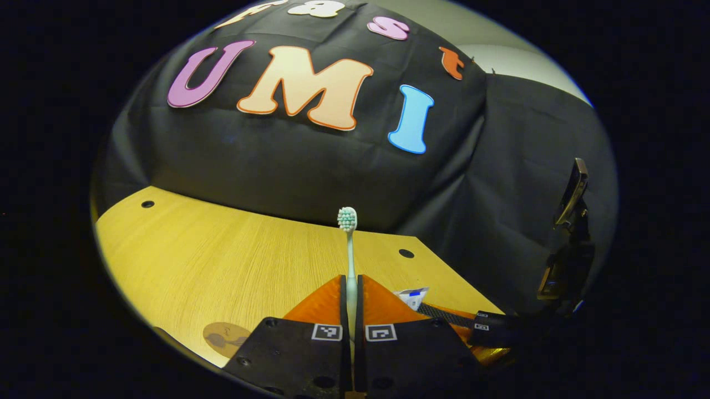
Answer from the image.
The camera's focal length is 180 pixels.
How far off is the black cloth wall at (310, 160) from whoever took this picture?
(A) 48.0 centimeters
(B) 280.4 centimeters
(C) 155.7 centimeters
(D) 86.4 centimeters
A
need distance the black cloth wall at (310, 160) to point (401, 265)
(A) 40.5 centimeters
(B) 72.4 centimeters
A
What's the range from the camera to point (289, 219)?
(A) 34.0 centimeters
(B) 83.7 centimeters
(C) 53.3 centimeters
C
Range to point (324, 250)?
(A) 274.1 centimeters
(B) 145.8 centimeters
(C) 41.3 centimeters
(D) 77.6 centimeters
C
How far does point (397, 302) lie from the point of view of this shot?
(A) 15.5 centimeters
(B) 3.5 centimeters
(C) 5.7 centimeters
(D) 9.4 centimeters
D
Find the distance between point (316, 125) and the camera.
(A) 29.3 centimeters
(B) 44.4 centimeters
B
